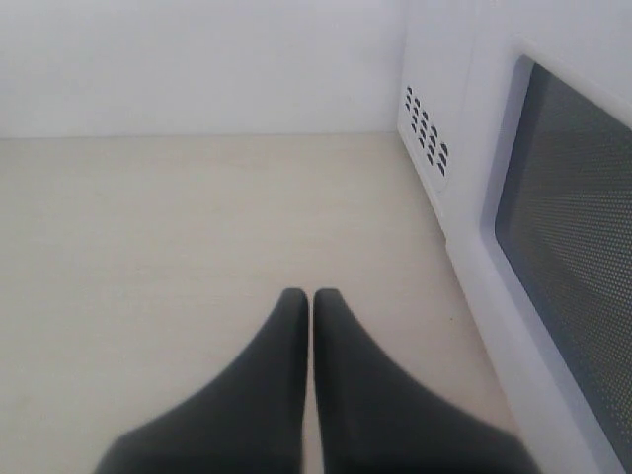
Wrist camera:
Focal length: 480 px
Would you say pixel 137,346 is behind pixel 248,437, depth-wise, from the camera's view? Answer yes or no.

yes

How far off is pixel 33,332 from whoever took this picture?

379 mm

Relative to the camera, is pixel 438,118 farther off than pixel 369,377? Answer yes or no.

yes

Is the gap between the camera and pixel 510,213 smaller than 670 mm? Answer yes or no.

yes

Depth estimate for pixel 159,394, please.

330 mm

